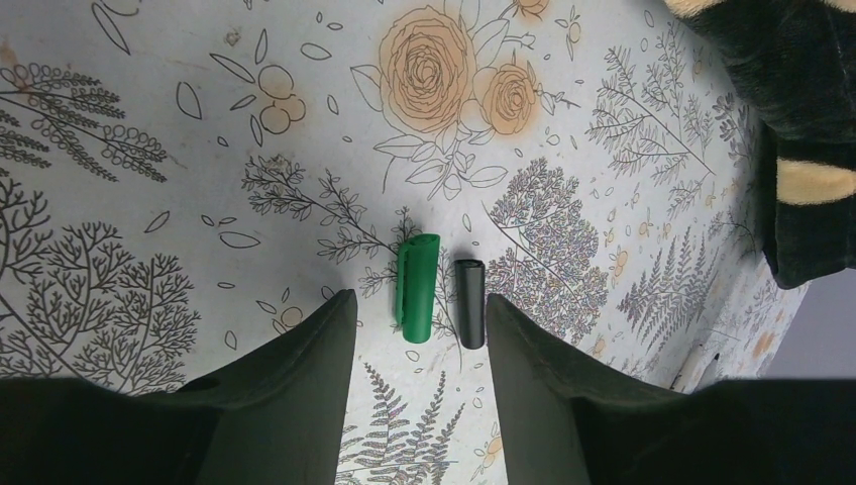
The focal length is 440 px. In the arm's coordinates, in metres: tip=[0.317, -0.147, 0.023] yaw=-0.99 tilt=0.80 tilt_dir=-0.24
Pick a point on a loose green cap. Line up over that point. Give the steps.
Loose green cap: at (417, 288)
Going straight down, the gripper lands at: (405, 290)
Gap right in the picture ≈ 0.004 m
Gap up in the picture ≈ 0.000 m
Picture right, in the arm's axes = (cos(yaw), sin(yaw)) = (cos(-0.99), sin(-0.99)) = (0.549, -0.836)
Picture up, in the arm's axes = (-sin(yaw), cos(yaw)) = (0.836, 0.549)
Move = gap right × picture right + gap up × picture up = 0.004 × (0.549, -0.836) + 0.000 × (0.836, 0.549) = (0.002, -0.003) m
New position = tip + move = (0.317, -0.147) + (0.002, -0.003) = (0.319, -0.150) m
Length of the move = √(0.002² + (-0.003)²) = 0.004 m
Already lined up (within 0.02 m)? 0.004 < 0.02, so yes
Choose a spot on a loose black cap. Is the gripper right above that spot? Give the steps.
Loose black cap: at (469, 303)
Going straight down, the gripper lands at: (405, 290)
Gap right in the picture ≈ 0.031 m
Gap up in the picture ≈ -0.015 m
Picture right, in the arm's axes = (cos(yaw), sin(yaw)) = (cos(-0.99), sin(-0.99)) = (0.549, -0.836)
Picture up, in the arm's axes = (-sin(yaw), cos(yaw)) = (0.836, 0.549)
Move = gap right × picture right + gap up × picture up = 0.031 × (0.549, -0.836) + (-0.015) × (0.836, 0.549) = (0.004, -0.034) m
New position = tip + move = (0.317, -0.147) + (0.004, -0.034) = (0.321, -0.181) m
Length of the move = √(0.004² + (-0.034)²) = 0.034 m
Lined up (within 0.02 m)? 0.034 ≥ 0.02, so no
